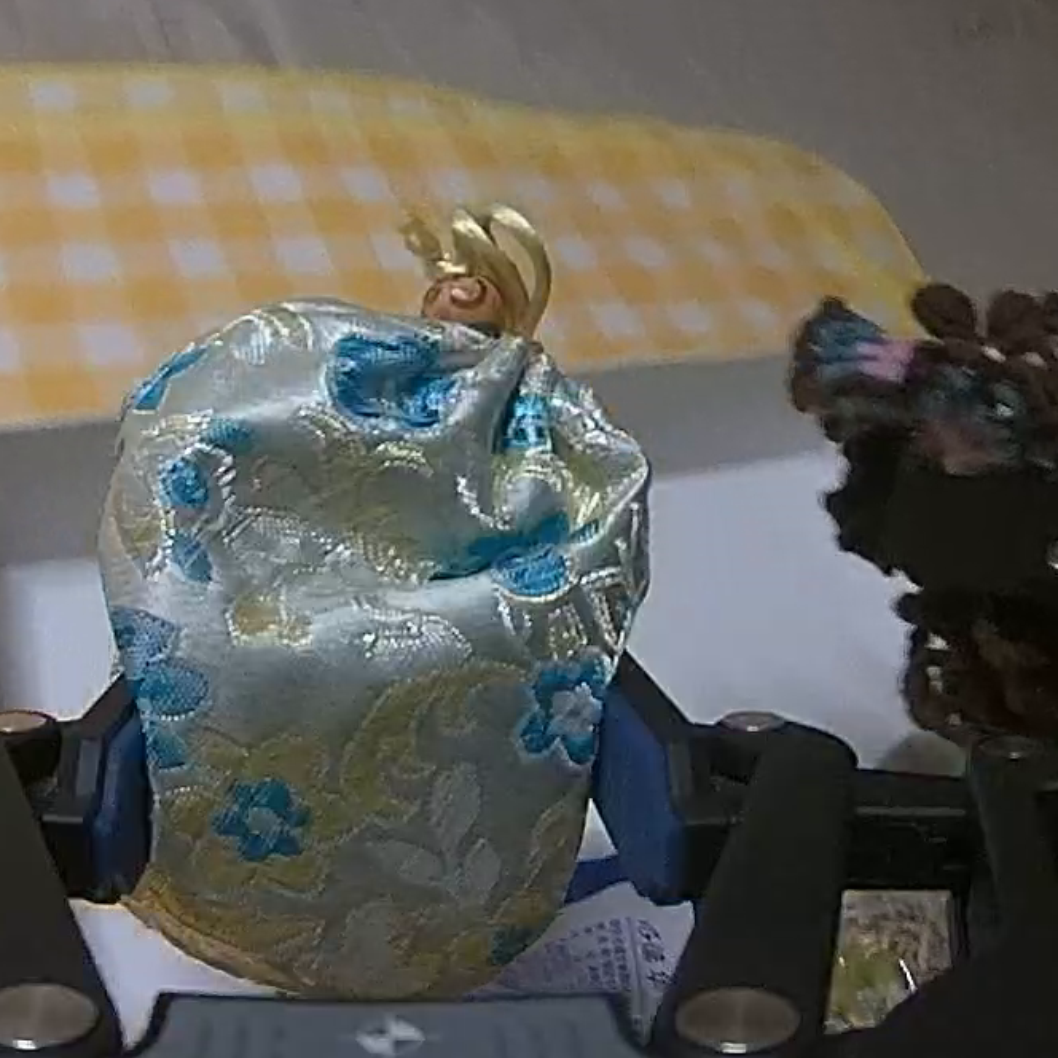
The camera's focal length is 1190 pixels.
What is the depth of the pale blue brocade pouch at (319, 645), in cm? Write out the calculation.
True size: about 5.2 cm
Edges: (110, 605), (601, 701)
Size in pixels = sqrt((601 - 110)^2 + (701 - 605)^2) = 500 px
Distance = focal length * true size / size in pixels = 1190 * 5.2 / 500 = 12.4 cm
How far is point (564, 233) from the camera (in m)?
0.484
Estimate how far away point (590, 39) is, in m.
0.640
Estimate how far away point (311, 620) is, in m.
0.114
